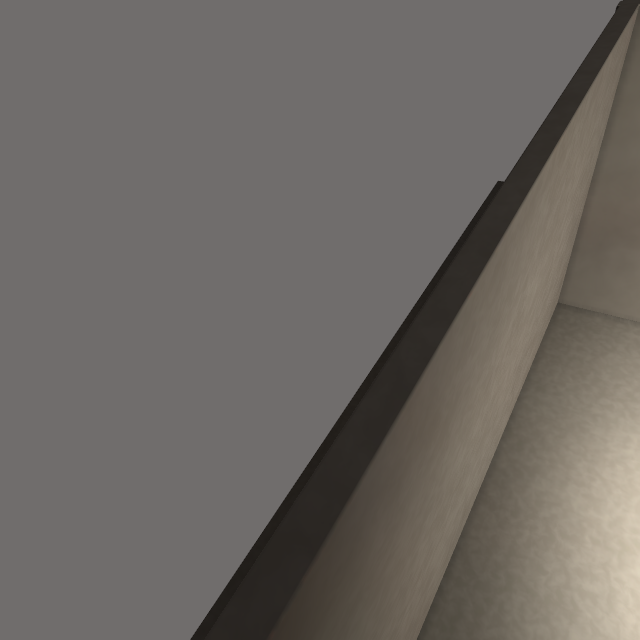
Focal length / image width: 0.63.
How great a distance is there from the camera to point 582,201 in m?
2.393

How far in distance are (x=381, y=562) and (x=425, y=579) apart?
881 millimetres

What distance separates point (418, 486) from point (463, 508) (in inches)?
46.89

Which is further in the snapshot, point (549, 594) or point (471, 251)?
point (549, 594)

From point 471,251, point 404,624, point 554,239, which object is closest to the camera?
point 471,251

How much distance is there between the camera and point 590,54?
1587 mm

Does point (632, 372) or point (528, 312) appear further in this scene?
point (632, 372)

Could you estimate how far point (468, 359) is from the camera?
1051mm

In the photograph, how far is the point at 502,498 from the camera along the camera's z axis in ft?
7.656

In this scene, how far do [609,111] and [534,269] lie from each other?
126.8cm

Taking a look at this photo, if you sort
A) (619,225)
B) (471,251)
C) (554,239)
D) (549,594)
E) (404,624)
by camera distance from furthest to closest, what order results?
(619,225), (549,594), (554,239), (404,624), (471,251)

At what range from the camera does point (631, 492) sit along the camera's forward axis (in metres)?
2.219

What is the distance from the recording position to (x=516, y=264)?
1218 mm

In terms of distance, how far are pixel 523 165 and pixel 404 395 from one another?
827 mm

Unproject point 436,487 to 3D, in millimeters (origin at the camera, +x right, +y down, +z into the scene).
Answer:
(343, 493, 1214)

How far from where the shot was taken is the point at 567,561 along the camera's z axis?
2.074 m

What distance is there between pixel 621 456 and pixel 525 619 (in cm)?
105.9

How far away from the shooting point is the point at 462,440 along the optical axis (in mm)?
1355

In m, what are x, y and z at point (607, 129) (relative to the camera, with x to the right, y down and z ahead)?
(1.562, -1.035, 2.241)

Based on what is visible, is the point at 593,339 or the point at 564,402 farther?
the point at 593,339

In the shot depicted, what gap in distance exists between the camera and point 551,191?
53.29 inches

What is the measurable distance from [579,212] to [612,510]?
1.666 metres

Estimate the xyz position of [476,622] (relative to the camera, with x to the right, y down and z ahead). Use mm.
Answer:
(754, 1458, 1987)
